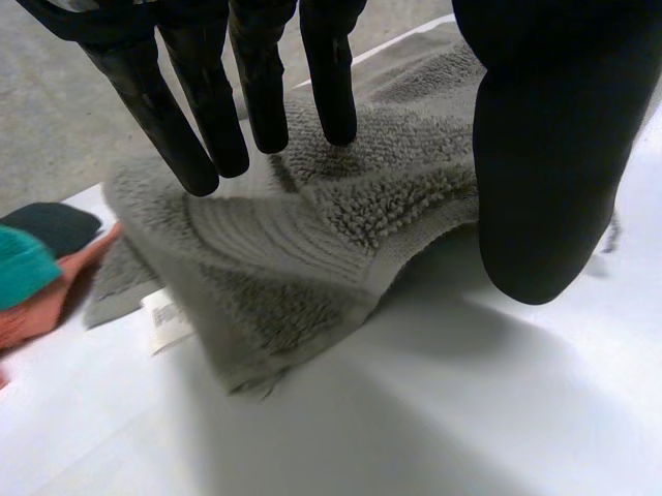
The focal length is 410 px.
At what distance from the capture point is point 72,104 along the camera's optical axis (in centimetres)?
56.3

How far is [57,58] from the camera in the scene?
21.00 inches

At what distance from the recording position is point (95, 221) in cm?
33.8

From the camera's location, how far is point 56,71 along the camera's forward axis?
537 millimetres

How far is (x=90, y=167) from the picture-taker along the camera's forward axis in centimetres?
60.4

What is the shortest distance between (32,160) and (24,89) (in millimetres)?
92

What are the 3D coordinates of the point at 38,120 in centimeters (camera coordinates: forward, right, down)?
(54.4, -39.6, -17.8)

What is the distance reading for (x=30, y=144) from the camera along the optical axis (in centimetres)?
54.7

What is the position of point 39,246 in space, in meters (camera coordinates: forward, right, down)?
(0.210, -0.153, -0.003)

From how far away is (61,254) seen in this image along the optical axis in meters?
0.290

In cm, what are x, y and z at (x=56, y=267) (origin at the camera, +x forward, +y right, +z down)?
(21.7, -14.9, 0.8)

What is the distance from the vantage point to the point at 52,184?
0.579 metres

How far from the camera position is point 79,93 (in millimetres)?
563

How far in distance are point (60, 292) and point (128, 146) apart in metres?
0.481
